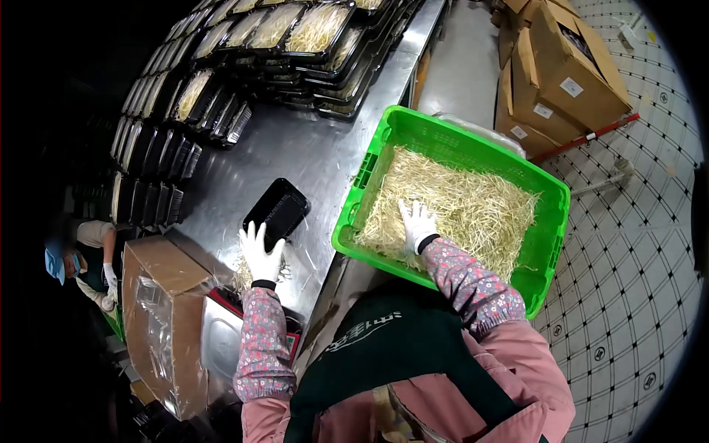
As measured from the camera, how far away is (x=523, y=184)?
1.885 feet

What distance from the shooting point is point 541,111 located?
837mm

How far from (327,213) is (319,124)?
0.278 m

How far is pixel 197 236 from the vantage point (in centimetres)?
66.1

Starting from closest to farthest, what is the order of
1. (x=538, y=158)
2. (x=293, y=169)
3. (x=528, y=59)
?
1. (x=293, y=169)
2. (x=528, y=59)
3. (x=538, y=158)

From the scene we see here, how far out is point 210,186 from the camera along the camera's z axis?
68.6 cm

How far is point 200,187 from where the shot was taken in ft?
2.257

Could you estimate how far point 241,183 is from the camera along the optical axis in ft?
2.208

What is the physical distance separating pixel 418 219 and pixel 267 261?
39.6cm

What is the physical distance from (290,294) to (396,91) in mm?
686

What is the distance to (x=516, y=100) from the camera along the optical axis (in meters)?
0.972

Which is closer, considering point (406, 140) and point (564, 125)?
point (406, 140)

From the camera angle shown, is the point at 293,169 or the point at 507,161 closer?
the point at 507,161

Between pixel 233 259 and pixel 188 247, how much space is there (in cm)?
26.1

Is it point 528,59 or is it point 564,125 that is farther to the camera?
point 564,125

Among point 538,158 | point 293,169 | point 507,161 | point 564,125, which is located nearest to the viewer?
point 507,161

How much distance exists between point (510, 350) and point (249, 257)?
21.51 inches

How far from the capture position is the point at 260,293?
0.428 metres

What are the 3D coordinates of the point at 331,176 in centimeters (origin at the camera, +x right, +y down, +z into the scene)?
(-8.6, -11.7, 61.8)

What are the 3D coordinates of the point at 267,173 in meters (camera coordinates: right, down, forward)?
(-0.301, -0.142, 0.663)

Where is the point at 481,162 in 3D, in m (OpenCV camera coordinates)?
(0.351, -0.169, 0.597)

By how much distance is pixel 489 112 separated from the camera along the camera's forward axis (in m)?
1.346

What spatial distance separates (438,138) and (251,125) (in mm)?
621
